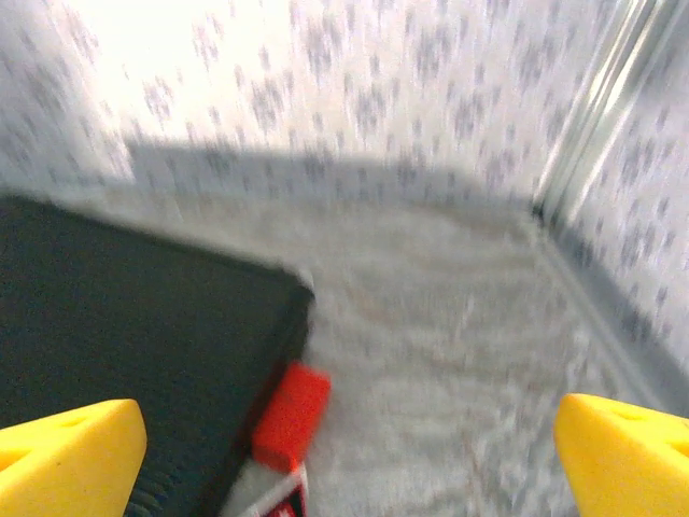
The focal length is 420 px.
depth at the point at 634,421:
0.076 m
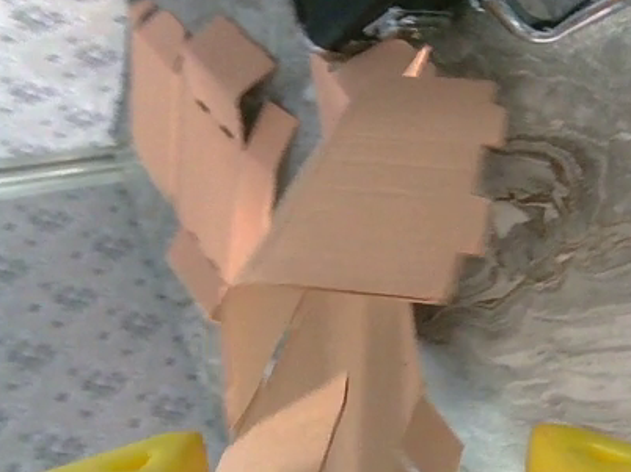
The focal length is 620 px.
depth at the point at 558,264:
0.291 m
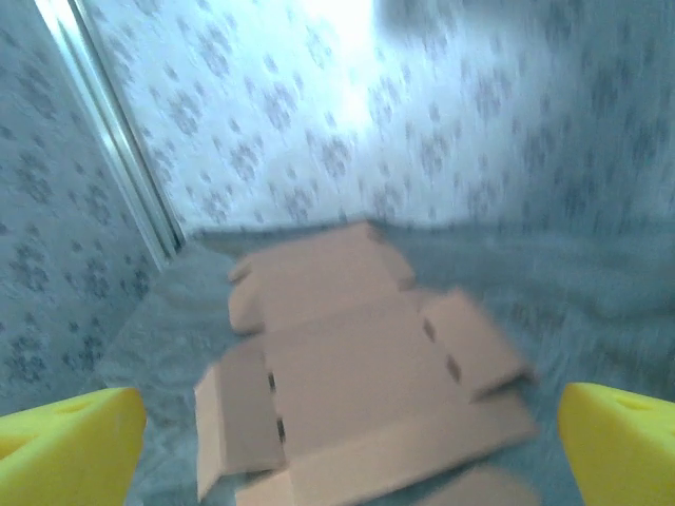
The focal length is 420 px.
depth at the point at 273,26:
0.420 m
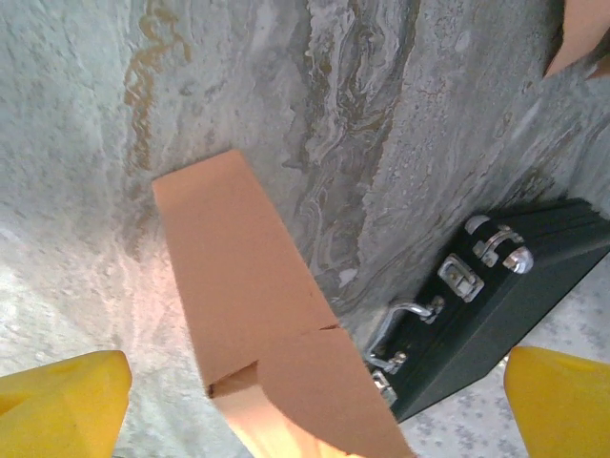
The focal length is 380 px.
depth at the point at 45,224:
0.154 m
